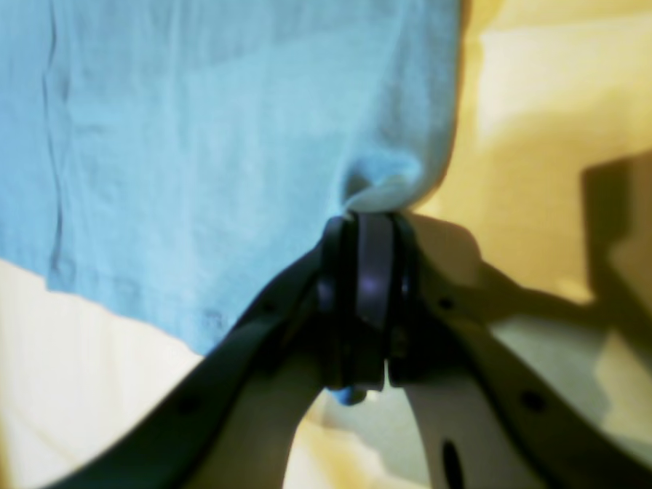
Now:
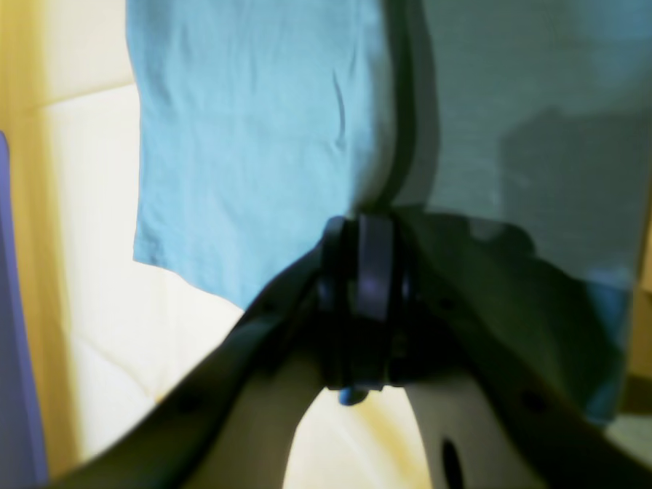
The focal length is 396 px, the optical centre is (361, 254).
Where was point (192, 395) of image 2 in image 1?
on the gripper
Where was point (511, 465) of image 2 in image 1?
on the gripper
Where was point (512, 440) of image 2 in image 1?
on the gripper
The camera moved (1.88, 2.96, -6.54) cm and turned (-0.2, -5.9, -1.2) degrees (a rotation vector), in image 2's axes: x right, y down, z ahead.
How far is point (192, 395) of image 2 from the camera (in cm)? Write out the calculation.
Same point in image 1: it moves with the camera, so can't triangulate
Depth by eye ≈ 6.3 cm
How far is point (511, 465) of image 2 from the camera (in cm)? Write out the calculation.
Same point in image 1: it moves with the camera, so can't triangulate
Depth by eye ≈ 5.6 cm
